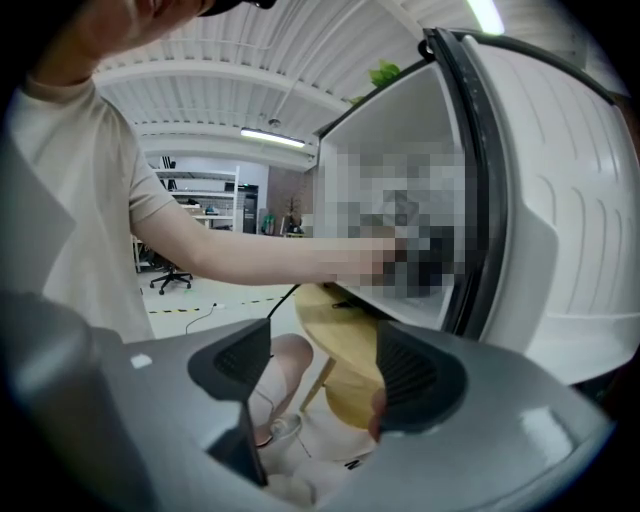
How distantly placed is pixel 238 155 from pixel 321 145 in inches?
137.82

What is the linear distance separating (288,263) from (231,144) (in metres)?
3.790

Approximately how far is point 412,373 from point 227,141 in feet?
13.012

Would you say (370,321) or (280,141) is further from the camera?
(280,141)

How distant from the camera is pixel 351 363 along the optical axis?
0.599 feet

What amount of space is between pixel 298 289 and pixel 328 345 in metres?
0.212

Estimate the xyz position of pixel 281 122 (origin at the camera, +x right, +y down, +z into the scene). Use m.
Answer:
(-0.738, -2.344, 2.242)

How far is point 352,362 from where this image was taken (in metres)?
0.184

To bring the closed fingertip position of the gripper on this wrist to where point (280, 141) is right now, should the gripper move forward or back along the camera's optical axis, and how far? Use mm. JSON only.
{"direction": "forward", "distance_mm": 2283}

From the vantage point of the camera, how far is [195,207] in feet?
7.065

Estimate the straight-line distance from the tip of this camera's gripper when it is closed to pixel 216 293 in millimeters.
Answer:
2169

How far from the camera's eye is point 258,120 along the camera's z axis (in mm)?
2130

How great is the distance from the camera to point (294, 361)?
360 millimetres

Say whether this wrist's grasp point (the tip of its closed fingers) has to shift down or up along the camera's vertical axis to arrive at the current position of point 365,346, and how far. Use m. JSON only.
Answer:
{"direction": "down", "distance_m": 0.104}

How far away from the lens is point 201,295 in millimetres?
1579

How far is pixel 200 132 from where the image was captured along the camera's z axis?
1946 millimetres

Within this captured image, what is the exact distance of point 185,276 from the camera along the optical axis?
6.205ft

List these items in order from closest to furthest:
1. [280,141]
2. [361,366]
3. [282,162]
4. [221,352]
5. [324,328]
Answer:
[221,352] → [361,366] → [324,328] → [280,141] → [282,162]

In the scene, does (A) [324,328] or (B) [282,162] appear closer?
(A) [324,328]

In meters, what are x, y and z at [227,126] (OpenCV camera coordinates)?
(-1.841, -2.409, 2.164)

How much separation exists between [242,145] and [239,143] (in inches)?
3.16

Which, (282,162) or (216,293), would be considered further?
(282,162)

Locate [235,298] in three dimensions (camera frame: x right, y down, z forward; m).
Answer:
(-1.076, 0.616, 1.684)

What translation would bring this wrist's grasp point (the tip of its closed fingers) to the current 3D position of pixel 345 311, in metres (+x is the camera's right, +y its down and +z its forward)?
(0.058, 0.080, 0.199)

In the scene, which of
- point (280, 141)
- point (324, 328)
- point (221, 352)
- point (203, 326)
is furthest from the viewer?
point (280, 141)

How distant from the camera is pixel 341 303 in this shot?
31.8 cm

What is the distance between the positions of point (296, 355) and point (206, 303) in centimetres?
168.0
